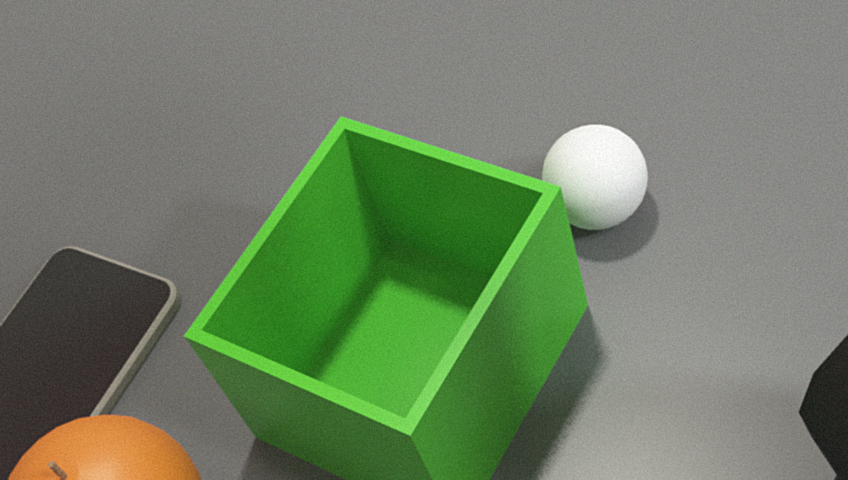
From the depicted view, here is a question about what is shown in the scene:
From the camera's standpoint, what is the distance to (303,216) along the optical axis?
0.511 m

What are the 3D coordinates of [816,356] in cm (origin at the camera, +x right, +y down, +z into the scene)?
(14.8, 4.4, 50.5)

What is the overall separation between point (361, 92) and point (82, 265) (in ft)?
0.497

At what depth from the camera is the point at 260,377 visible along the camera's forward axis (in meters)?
0.468

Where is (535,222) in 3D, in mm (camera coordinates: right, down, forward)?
(39, -6, 471)

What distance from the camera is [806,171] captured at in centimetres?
55.4

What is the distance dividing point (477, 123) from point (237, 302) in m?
0.168

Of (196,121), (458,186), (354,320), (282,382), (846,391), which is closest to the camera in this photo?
(846,391)

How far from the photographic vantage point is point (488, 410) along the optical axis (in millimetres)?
484

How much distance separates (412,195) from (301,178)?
4.9 centimetres

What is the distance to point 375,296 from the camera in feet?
1.845

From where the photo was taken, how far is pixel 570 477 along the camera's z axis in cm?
49.9

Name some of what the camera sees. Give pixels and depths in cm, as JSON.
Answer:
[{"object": "ball", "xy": [597, 175], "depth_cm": 52.8}]

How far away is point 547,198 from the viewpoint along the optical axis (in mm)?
476

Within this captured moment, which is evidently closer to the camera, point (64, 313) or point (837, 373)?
point (837, 373)

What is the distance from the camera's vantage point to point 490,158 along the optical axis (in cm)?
59.5

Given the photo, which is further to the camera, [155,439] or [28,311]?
[28,311]

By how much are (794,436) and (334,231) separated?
0.628ft
